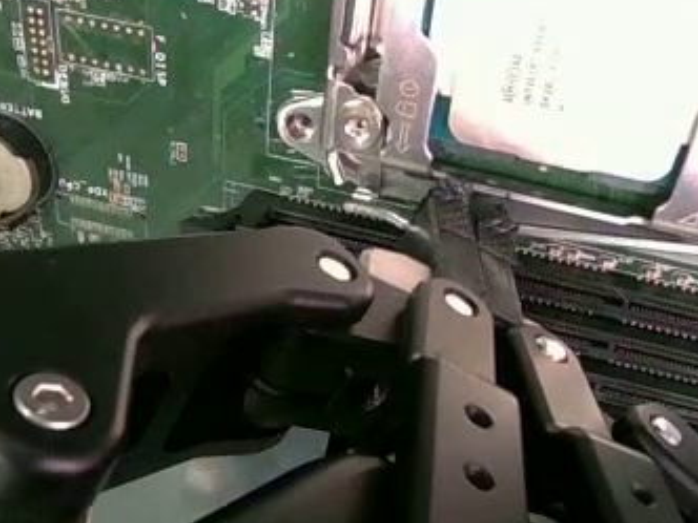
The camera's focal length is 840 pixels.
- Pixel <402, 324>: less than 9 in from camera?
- yes
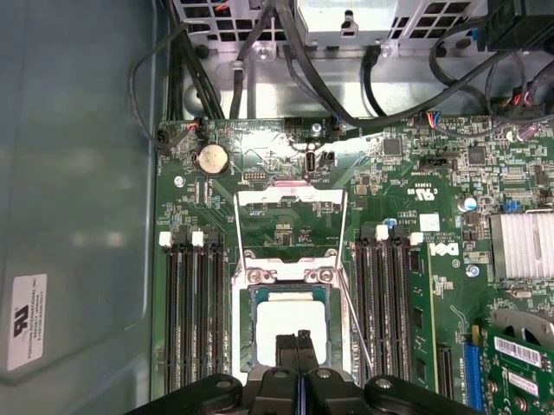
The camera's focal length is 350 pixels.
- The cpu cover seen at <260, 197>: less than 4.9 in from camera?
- no
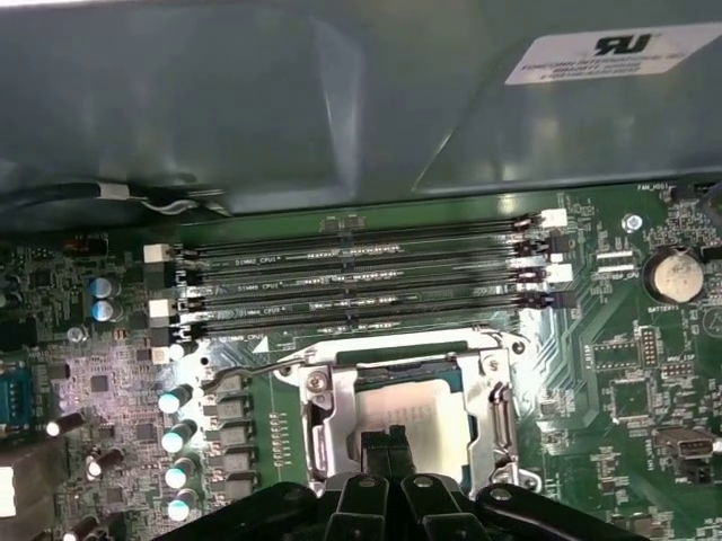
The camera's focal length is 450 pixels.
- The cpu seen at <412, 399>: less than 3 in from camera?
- no
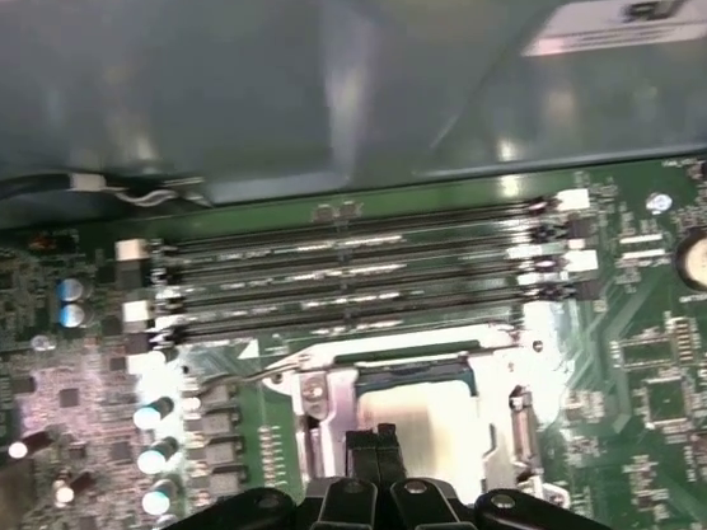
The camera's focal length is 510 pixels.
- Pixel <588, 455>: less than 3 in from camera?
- no
